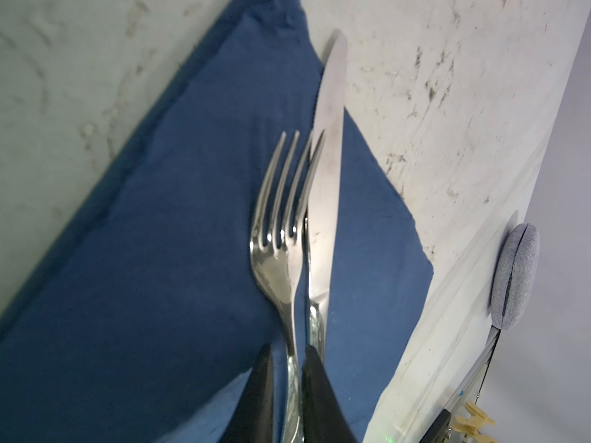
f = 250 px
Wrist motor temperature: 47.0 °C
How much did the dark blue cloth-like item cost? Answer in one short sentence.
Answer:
I can't tell its price from the photo.
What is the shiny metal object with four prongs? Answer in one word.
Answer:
Fork
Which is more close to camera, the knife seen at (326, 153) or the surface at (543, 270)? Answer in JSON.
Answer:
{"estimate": "knife seen at (326, 153)"}
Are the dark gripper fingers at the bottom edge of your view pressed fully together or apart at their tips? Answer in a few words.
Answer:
Apart at their tips.
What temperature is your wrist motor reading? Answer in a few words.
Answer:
47.0 °C
